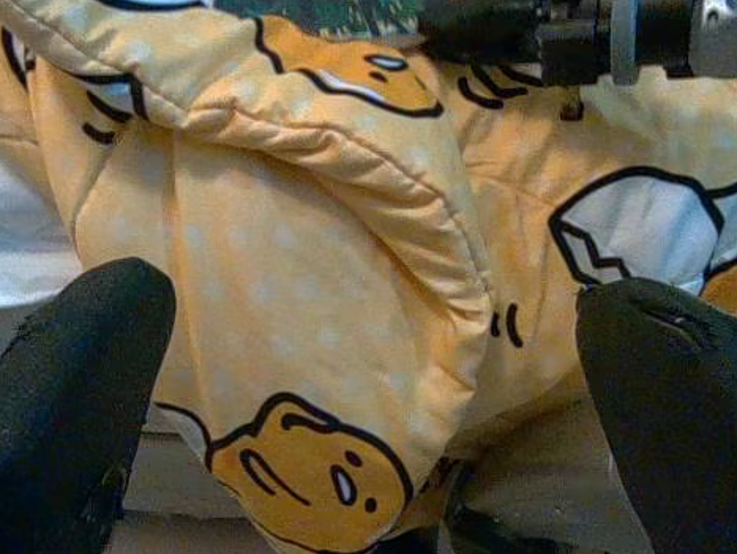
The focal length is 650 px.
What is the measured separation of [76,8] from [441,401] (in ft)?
0.893

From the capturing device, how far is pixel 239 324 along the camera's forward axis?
1.078 ft

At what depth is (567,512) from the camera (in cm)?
47.5

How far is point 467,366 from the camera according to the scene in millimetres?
369

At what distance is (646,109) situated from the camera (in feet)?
1.307

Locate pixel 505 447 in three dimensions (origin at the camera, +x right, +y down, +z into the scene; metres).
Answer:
(0.100, 0.125, 0.490)

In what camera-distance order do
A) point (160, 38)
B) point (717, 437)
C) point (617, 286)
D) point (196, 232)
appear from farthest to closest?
point (196, 232) > point (160, 38) > point (617, 286) > point (717, 437)

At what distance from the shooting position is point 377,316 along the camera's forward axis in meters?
0.355

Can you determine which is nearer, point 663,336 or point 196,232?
point 663,336

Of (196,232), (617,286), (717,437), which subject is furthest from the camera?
(196,232)

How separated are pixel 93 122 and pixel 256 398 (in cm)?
16.7

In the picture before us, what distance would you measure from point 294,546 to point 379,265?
21.6 centimetres

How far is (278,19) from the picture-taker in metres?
0.333

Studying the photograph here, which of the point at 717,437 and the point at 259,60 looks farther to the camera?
the point at 259,60

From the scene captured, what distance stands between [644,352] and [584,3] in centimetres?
27.9

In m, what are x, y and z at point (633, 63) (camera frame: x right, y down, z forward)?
(0.128, -0.104, 0.320)

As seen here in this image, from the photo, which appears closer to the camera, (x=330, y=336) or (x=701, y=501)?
(x=701, y=501)

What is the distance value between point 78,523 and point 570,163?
366 millimetres

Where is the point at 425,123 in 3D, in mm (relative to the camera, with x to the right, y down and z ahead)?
(28, -77, 327)

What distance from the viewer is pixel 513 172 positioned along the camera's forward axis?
0.386 metres

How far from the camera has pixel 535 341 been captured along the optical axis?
1.320ft

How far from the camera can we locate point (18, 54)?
1.022ft

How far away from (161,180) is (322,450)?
176 mm
